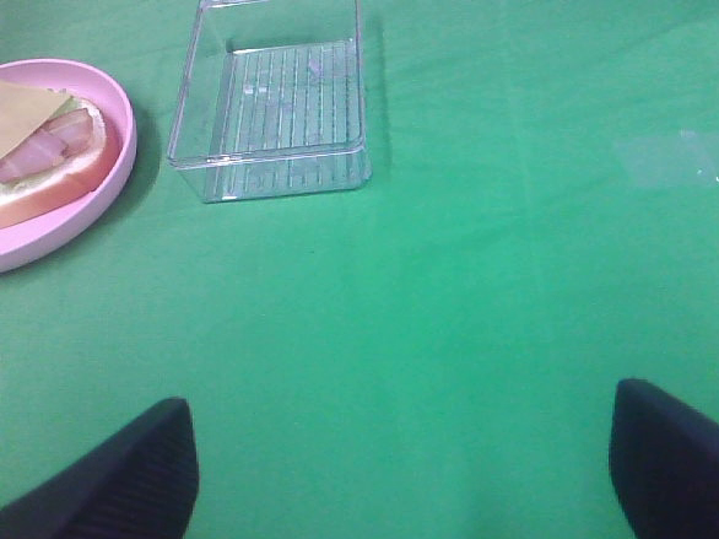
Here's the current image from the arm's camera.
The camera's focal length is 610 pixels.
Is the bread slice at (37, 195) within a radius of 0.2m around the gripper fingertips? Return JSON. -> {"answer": false}
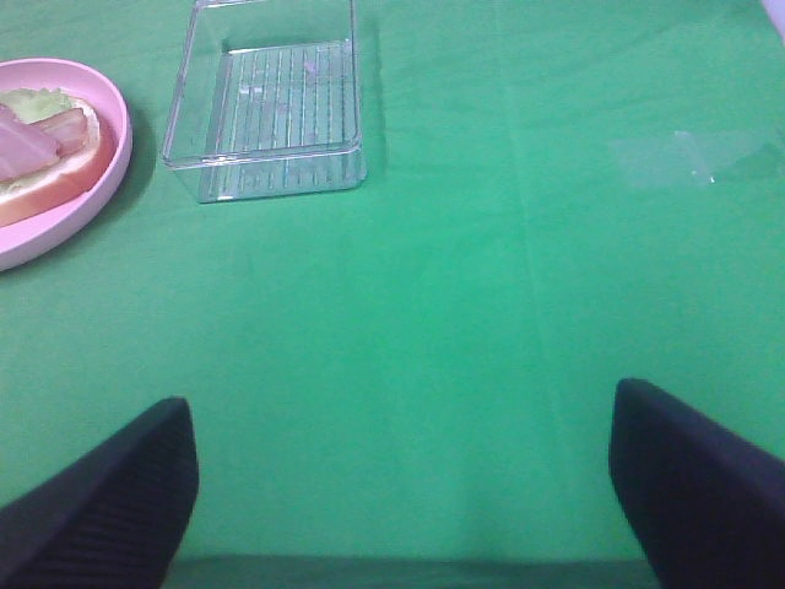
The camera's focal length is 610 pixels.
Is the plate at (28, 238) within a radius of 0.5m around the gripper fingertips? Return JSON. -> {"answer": true}
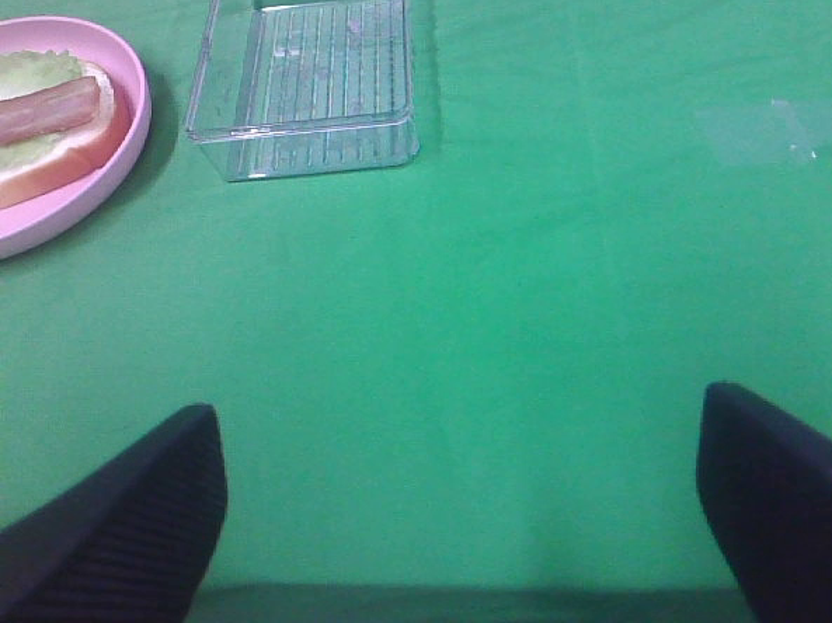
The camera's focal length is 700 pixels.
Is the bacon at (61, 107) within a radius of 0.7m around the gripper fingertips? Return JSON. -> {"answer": true}
